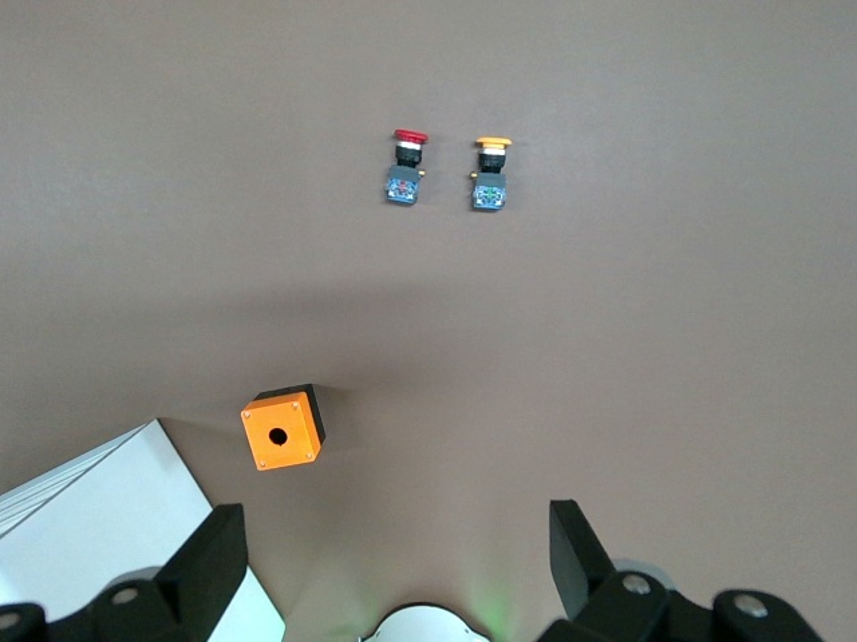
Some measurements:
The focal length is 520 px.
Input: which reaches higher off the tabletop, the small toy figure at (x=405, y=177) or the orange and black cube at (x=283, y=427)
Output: The orange and black cube.
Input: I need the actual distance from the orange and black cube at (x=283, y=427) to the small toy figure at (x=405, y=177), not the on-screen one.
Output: 317 millimeters.
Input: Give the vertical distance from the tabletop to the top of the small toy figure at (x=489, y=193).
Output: 30 millimeters.
